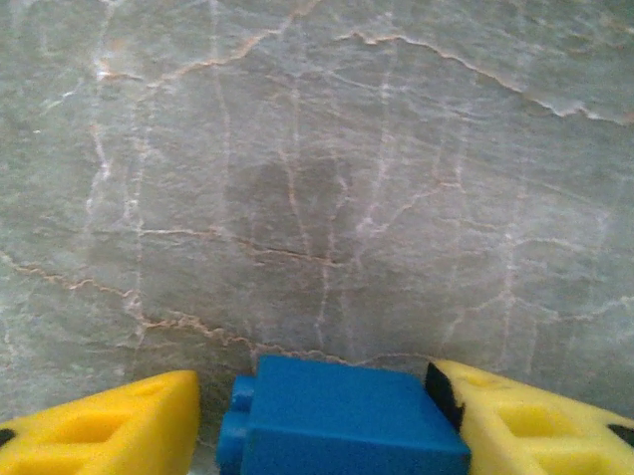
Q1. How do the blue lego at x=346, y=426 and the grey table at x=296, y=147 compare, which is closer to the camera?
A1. blue lego

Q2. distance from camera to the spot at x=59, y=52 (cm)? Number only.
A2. 9

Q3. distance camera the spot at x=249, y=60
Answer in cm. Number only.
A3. 9

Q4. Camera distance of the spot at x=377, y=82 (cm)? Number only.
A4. 9

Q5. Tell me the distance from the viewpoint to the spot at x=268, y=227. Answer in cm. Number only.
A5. 9

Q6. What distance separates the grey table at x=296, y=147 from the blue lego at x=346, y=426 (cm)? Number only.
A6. 6

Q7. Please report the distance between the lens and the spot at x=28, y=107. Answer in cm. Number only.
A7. 9

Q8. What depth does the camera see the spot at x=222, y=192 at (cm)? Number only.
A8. 9

